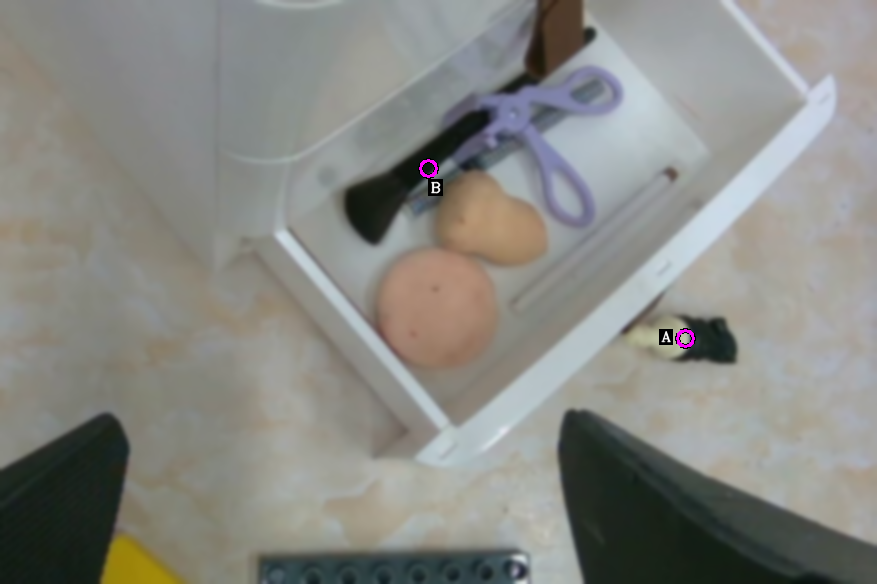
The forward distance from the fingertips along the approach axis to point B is 0.214 m.
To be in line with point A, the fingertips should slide 0.170 m right.
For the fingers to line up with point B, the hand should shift 0.042 m right.
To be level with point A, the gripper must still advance 0.155 m.
